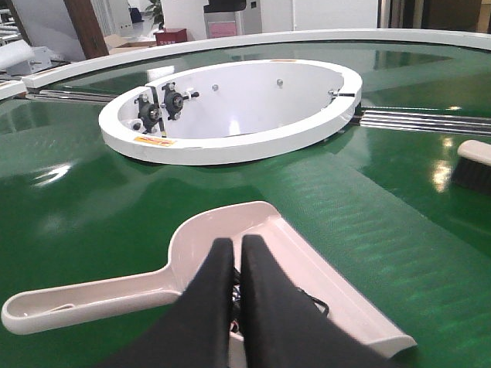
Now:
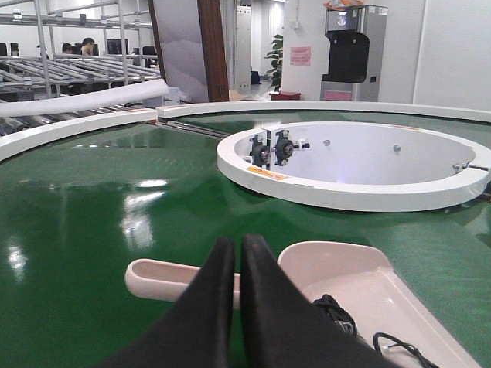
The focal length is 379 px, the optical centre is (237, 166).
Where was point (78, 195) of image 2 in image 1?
out of view
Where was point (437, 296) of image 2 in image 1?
[318, 231]
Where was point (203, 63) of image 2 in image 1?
[67, 13]
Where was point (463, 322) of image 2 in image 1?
[340, 250]
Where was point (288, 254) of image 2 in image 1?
[180, 233]
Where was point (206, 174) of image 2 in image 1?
[92, 150]
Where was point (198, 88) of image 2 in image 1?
[68, 43]
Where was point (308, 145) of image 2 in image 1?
[198, 94]
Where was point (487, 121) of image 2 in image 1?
[355, 39]
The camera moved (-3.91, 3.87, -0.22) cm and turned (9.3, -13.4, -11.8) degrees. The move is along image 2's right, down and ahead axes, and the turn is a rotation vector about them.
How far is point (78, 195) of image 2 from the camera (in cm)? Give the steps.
Same point in image 1: out of view, so can't triangulate
Estimated depth ~ 68.6 cm
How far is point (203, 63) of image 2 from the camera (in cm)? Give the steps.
Same point in image 1: (67, 13)
Lens distortion: small
Corrected for the turn = (67, 13) rotated by (-9.3, 13.4, 11.8) degrees = (195, 69)
Disparity in x = 195 - 203 = -8 px, too small to triangulate
Estimated depth ~ 204.1 cm
